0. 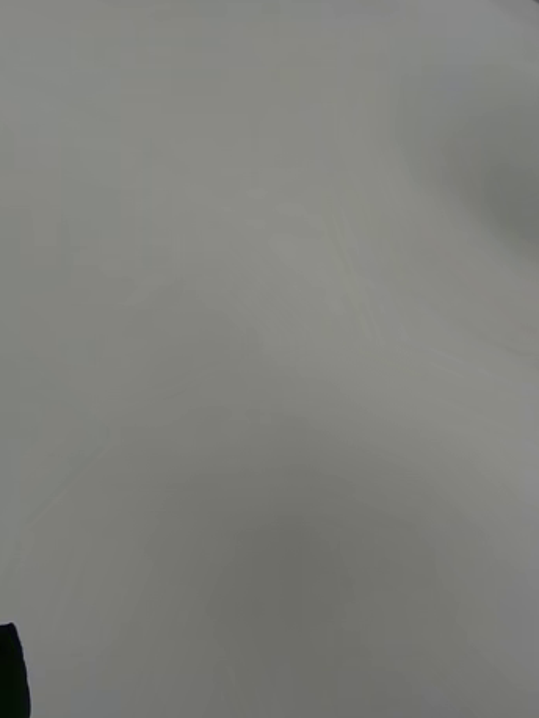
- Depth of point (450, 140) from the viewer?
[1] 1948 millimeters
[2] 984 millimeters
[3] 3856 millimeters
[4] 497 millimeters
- 4
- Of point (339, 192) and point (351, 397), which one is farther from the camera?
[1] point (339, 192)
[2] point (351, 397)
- 1
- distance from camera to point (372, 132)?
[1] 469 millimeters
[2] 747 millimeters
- 1
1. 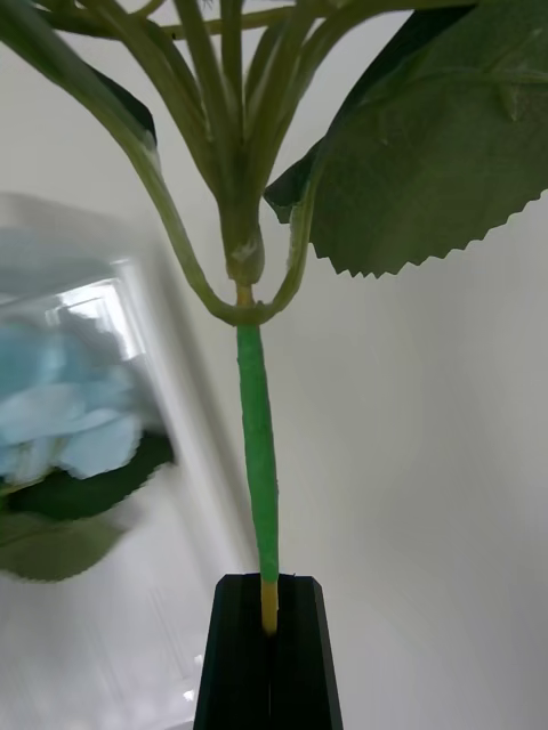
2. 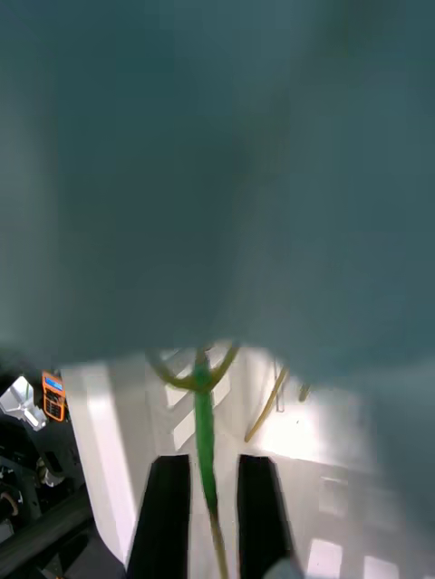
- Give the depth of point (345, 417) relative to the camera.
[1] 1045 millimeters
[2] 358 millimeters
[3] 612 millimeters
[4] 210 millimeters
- 4
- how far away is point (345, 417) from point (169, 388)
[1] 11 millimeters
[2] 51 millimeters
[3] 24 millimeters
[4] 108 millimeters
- 4
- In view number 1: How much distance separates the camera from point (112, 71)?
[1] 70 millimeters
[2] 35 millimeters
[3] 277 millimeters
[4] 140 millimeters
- 3
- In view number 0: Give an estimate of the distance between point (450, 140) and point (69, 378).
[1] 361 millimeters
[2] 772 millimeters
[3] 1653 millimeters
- 1
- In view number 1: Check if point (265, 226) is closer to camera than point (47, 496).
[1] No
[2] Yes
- 1
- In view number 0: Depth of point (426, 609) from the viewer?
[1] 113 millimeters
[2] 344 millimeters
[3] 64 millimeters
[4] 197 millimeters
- 2
